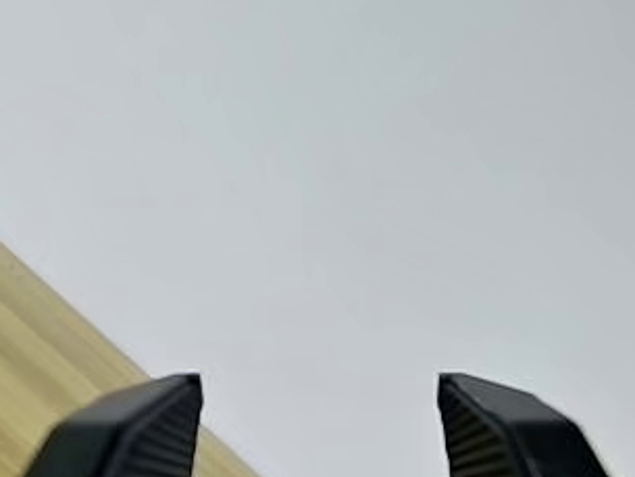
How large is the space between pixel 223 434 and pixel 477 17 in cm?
47.7

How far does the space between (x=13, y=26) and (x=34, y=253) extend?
21.9 cm

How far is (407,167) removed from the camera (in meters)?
0.652

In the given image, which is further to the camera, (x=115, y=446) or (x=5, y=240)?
(x=5, y=240)

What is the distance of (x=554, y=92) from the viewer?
667mm

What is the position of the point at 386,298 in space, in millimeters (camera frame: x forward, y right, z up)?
(643, 69, -62)

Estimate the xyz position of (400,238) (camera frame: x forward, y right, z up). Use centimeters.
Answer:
(64.7, 8.2, -0.2)

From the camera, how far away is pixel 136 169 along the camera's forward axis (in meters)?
0.633

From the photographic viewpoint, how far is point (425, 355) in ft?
2.108

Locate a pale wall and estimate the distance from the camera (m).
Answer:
(417, 61), 0.659 m

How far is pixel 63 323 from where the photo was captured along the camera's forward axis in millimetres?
575

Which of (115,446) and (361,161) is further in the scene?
(361,161)

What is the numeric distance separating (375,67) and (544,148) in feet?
0.596

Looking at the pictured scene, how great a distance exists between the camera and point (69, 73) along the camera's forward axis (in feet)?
2.083

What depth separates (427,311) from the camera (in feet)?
2.116

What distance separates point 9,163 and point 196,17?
23.3 cm

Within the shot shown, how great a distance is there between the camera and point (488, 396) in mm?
82
